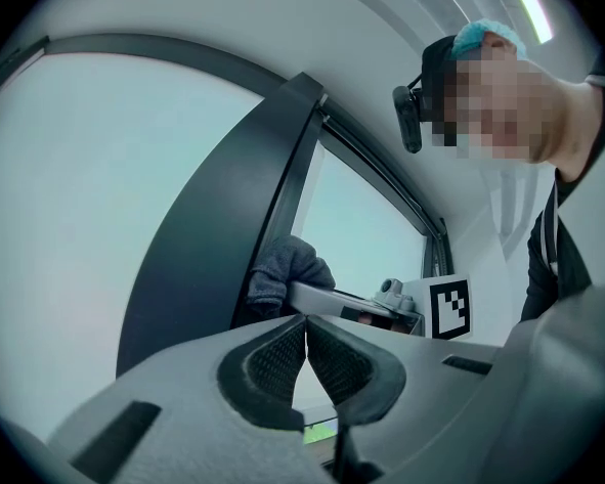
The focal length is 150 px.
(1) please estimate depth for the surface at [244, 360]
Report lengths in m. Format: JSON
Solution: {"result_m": 0.052}
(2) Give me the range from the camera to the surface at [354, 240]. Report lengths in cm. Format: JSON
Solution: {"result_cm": 45.4}
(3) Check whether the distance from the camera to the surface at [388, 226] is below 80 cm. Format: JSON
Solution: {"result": true}
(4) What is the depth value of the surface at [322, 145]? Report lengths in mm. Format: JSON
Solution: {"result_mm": 401}
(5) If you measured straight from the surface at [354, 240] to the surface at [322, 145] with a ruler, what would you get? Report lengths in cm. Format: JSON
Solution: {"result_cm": 29.7}
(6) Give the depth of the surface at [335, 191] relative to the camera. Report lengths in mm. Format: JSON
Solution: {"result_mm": 433}
